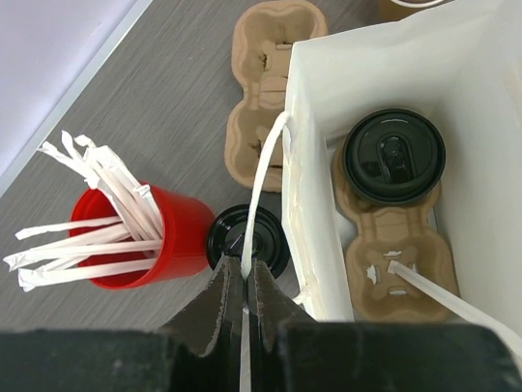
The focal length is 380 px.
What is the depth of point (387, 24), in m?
0.204
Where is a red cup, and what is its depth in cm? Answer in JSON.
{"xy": [188, 219], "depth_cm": 39.6}
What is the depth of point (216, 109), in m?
0.502
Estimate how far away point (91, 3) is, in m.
0.513
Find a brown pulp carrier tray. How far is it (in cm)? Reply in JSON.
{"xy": [267, 30], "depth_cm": 44.9}
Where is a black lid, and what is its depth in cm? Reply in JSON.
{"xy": [393, 151], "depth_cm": 33.0}
